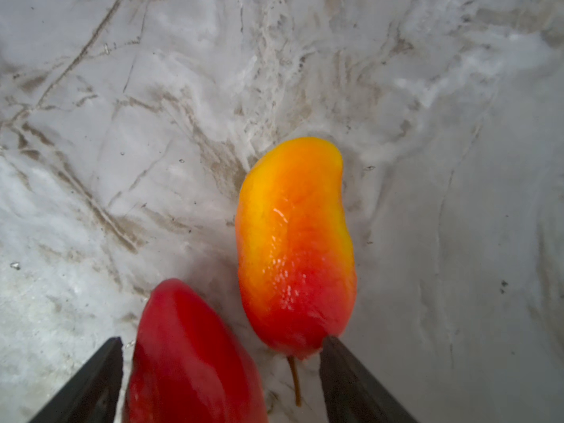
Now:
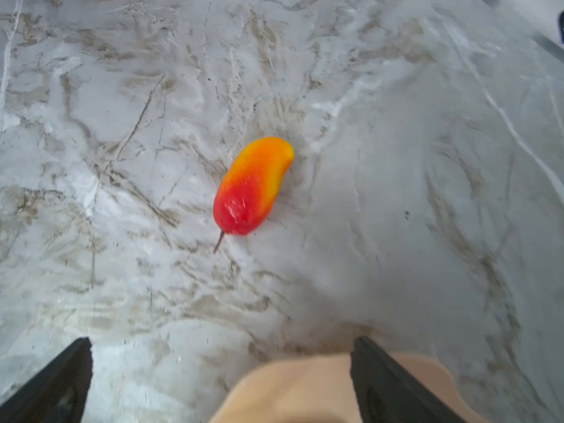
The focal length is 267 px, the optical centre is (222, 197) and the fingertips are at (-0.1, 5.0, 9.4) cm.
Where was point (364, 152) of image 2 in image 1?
[459, 176]
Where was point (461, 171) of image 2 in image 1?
out of view
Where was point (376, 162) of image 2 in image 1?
[473, 194]
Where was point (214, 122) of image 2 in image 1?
[230, 73]
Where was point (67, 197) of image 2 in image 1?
out of view
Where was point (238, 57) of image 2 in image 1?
out of view
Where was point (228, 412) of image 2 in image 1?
out of view
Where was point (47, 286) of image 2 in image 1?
out of view
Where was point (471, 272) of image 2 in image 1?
out of view
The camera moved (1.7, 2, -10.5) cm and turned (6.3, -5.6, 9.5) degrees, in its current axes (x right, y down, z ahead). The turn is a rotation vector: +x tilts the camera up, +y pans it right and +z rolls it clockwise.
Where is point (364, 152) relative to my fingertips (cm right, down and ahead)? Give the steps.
Same point in image 1: (459, 176)
Lens distortion: small
Without the rotation = (459, 176) rotated by (-6.3, 5.6, -9.5) degrees = (502, 160)
Parallax in x = 502 - 364 = 138 px
Pixels from centre = 502 - 222 = 280 px
Depth = (focal length × move right - pixels from centre × move ahead) / parallax = (267 × 1.7 - 280 × (-10.5)) / 138 = (453.9 - (-2940)) / 138 = 3393.9 / 138 = 24.6 cm
Right of the camera ≈ 13.1 cm
Down from the camera ≈ -3.9 cm
Offset = (right, down, depth) - fingertips = (13.1, -3.9, 24.6) - (-0.1, 5.0, 9.4) = (13.2, -8.9, 15.2) cm
Between the fingers? no
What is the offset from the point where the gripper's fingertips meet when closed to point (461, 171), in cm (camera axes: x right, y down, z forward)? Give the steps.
Same point in image 1: out of view, so can't triangulate
Depth by eye ≈ 23.9 cm
Right of the camera = (x - centre x) × depth / focal length = (461 - 222) × 23.9 / 267 = 21.4 cm
Down from the camera = (y - centre y) × depth / focal length = (171 - 197) × 23.9 / 267 = -2.3 cm
Offset = (right, down, depth) - fingertips = (21.4, -2.3, 23.9) - (-0.1, 5.0, 9.4) = (21.5, -7.3, 14.5) cm
Between the fingers? no
